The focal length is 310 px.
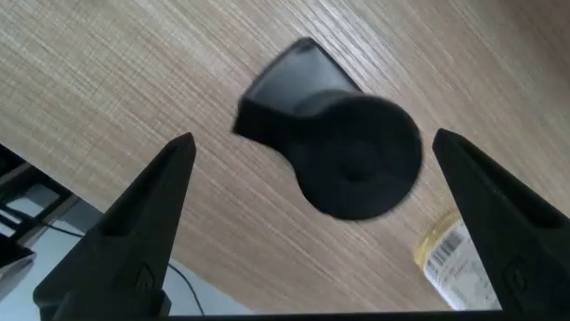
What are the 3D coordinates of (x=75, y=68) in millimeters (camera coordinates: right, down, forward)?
(-120, -53, 176)

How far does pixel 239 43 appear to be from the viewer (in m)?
0.179

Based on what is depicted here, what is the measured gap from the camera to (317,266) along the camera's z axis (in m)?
0.219

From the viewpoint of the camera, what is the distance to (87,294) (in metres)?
0.063

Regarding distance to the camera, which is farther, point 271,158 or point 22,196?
point 22,196

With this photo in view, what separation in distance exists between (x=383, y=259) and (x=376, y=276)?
0.015m

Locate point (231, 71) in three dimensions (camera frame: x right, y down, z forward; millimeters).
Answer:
(-32, -53, 182)

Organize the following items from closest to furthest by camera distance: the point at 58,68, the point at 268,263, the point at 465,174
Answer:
the point at 465,174 → the point at 58,68 → the point at 268,263

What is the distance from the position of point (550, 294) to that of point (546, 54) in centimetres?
19.3

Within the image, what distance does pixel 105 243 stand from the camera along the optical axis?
0.241 ft

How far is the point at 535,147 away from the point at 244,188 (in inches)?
7.92

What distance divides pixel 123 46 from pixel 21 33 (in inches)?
2.10

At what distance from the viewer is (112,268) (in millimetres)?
68

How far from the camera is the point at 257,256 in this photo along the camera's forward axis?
8.45 inches

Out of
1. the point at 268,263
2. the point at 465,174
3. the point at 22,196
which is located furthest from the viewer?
the point at 22,196

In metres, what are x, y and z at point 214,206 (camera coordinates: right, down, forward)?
(-0.046, 0.030, 0.203)

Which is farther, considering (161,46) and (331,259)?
(331,259)

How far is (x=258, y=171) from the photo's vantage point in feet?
0.651

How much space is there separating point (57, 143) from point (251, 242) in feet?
0.445

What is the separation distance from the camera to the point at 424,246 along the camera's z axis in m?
0.218

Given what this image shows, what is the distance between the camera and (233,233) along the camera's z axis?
209 millimetres

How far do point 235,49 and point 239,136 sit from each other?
0.052m

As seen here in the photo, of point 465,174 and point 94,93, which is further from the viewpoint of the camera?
point 94,93
